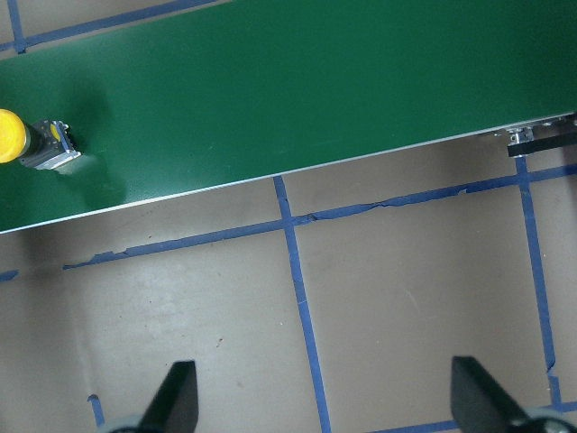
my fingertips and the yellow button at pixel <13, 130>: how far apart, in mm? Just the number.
290
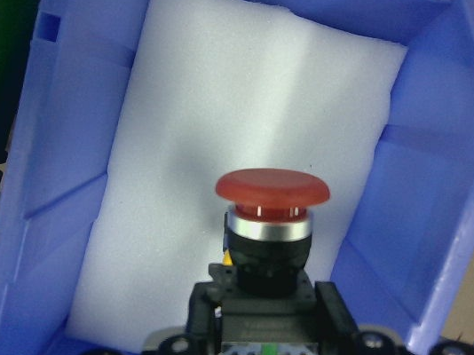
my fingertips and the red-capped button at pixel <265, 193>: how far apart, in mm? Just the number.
46
